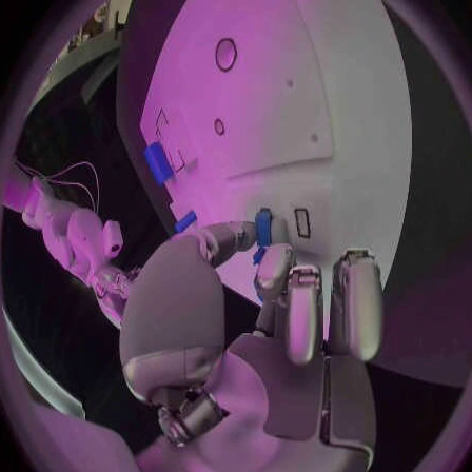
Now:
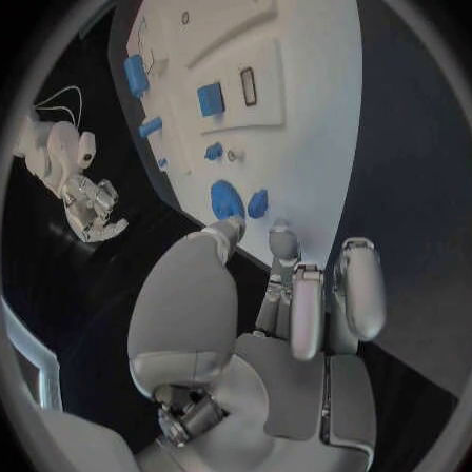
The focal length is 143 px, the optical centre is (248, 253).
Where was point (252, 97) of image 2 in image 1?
[305, 228]
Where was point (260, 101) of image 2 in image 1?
[314, 233]
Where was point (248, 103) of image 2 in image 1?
[300, 232]
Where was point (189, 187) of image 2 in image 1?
[224, 268]
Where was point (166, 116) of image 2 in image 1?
[198, 209]
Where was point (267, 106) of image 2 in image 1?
[320, 238]
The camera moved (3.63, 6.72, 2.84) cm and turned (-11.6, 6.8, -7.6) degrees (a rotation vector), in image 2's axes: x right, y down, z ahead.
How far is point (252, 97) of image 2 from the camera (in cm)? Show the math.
Same point in image 1: (305, 228)
Lens distortion: too large to triangulate
Estimated depth ≈ 9.2 cm
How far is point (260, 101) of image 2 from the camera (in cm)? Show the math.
Same point in image 1: (314, 233)
Lens distortion: small
Corrected for the turn = (314, 233) rotated by (11.6, -6.8, 7.6) degrees = (301, 212)
Shift in y = 212 - 101 = 111 px
Pixels from centre = 212 - 253 = -41 px
Depth = (focal length · move down - pixels from centre · move ahead) / shift = (143 · 6.72 - (-41) · 2.84) / 111 = (960.96 - (-116.44)) / 111 = 1077.4 / 111 = 9.7 cm
